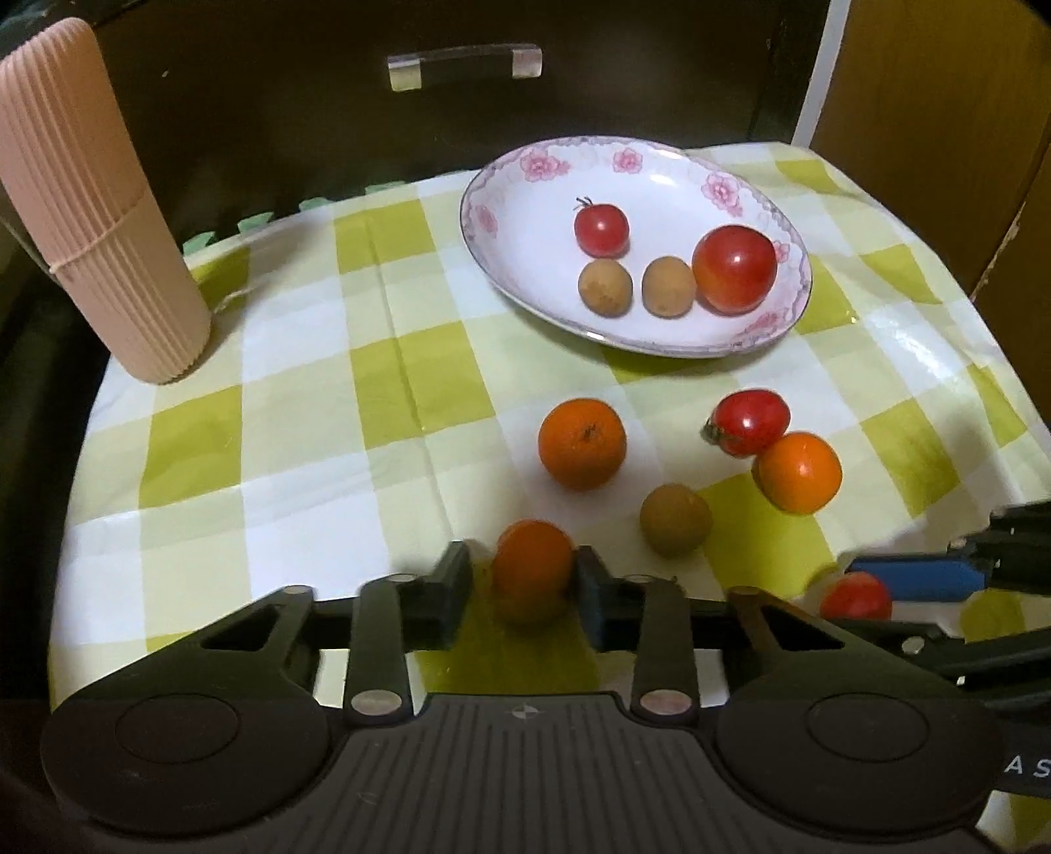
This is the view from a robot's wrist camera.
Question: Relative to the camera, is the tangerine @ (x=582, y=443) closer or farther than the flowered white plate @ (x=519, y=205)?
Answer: closer

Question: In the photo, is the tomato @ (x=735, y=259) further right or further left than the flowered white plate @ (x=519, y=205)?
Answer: right

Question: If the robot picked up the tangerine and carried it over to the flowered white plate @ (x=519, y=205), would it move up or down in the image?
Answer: up

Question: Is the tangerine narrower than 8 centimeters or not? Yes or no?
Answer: yes

